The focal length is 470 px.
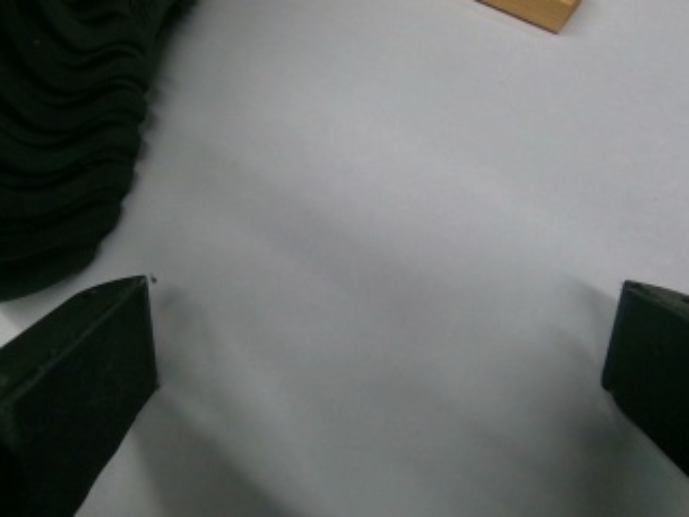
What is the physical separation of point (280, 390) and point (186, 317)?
0.035 meters

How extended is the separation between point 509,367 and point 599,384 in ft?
0.070

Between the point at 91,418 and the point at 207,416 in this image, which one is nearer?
the point at 91,418

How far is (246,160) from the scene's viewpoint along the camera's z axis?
14.7 cm

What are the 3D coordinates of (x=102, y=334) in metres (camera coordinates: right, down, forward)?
(-0.037, 0.012, 0.071)

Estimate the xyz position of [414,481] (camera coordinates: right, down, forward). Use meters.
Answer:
(0.017, 0.055, 0.115)

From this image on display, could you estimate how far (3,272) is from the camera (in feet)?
0.367

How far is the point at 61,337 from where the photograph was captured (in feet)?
0.211

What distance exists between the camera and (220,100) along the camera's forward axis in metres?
0.155

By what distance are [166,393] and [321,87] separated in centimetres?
10.5

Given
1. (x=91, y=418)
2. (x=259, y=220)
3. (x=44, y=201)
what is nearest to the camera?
(x=91, y=418)

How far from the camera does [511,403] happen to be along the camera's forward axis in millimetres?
119

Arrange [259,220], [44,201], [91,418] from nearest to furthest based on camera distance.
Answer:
[91,418] → [44,201] → [259,220]

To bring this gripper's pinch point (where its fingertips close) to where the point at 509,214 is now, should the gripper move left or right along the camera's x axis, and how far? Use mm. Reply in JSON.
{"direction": "right", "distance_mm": 41}

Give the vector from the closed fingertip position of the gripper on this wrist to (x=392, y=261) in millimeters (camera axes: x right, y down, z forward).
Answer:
(8, -6, 20)

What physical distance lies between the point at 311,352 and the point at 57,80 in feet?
0.311

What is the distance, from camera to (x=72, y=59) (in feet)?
0.385

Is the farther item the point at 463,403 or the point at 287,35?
the point at 287,35

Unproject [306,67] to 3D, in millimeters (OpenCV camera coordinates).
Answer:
(-13, -64, 157)

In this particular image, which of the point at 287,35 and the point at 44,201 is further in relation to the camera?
the point at 287,35

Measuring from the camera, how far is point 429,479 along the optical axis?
0.115m

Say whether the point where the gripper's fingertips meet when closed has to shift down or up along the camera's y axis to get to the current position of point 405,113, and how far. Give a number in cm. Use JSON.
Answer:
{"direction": "up", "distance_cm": 5.2}

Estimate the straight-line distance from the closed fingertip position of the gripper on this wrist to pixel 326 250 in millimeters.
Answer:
27

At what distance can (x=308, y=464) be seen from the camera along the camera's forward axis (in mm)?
118

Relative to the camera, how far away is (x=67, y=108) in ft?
0.395

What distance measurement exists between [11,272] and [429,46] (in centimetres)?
14.0
